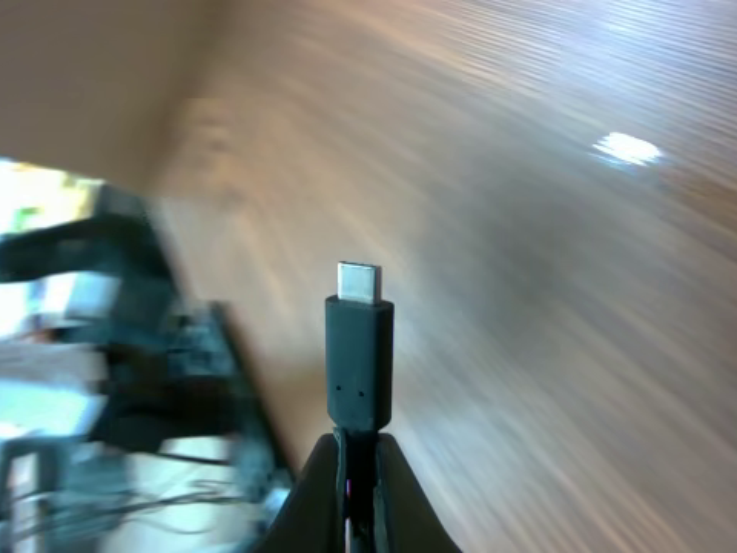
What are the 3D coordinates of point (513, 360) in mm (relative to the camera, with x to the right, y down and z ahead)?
(89, 51, 305)

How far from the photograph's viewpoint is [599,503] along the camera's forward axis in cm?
25.6

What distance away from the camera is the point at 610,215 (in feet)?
0.891

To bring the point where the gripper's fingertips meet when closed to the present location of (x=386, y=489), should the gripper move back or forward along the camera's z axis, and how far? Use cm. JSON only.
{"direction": "back", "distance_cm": 2.5}

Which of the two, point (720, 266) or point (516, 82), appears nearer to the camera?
point (720, 266)

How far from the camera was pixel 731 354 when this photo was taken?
0.222 meters

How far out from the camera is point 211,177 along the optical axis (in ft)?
2.363

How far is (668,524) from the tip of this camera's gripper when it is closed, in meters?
0.213

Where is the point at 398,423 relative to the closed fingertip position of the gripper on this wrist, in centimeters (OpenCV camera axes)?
(2.4, 7.4, 27.6)

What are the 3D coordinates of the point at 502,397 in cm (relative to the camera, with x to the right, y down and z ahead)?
(8.3, 7.4, 30.7)

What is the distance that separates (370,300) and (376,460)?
0.029 meters

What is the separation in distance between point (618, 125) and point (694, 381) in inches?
5.50

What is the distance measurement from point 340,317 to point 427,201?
0.295m

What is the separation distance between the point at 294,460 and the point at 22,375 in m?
0.237

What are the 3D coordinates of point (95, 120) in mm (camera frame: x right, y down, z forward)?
(-443, -254, 795)

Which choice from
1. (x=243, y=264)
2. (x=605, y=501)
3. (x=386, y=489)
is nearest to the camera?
(x=386, y=489)

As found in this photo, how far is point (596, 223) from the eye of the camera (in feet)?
0.909

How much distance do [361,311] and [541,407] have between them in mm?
229

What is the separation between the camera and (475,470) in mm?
315

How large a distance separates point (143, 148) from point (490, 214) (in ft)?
2.386

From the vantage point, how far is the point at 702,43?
0.815ft

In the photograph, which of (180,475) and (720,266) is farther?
(180,475)

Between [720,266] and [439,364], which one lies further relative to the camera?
[439,364]

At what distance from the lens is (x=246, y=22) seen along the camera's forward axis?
69.5 cm

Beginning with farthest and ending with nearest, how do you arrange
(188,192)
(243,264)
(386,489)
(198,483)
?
(188,192), (243,264), (198,483), (386,489)

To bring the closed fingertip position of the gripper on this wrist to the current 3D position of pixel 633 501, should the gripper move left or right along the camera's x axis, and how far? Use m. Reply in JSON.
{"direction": "right", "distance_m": 0.132}

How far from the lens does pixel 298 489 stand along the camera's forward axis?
0.070 metres
